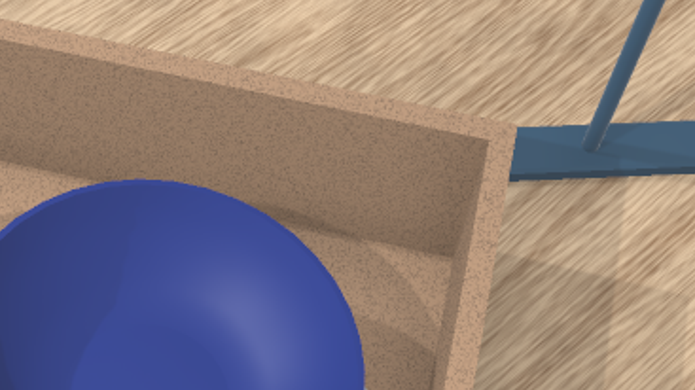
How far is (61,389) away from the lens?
527 millimetres

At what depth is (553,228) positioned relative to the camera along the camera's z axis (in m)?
0.666

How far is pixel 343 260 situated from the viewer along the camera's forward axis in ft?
2.118

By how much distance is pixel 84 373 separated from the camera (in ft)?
1.751

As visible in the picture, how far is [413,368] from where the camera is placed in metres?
0.618

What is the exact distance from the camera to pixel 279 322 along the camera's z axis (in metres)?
0.558

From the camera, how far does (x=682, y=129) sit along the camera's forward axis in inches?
27.12
